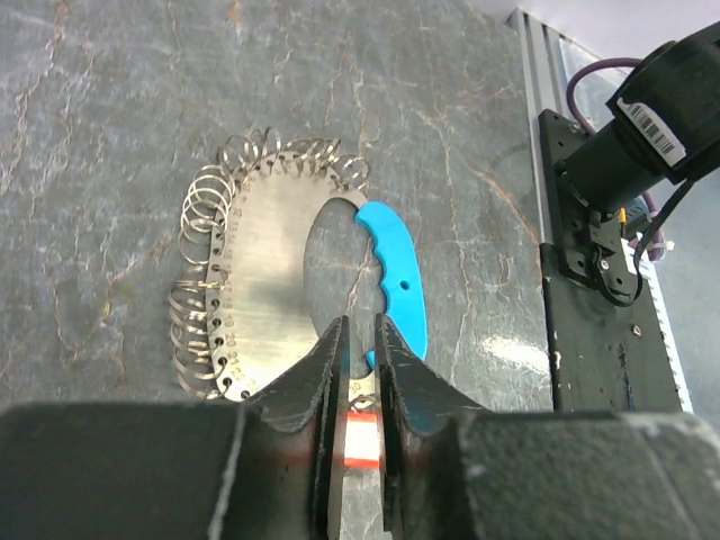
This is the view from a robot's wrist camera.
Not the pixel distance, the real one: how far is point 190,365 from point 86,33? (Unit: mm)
211 mm
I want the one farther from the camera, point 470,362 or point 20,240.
point 470,362
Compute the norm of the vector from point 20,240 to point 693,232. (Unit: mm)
570 mm
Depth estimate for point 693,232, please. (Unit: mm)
465 mm
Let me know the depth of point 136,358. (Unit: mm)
186 mm
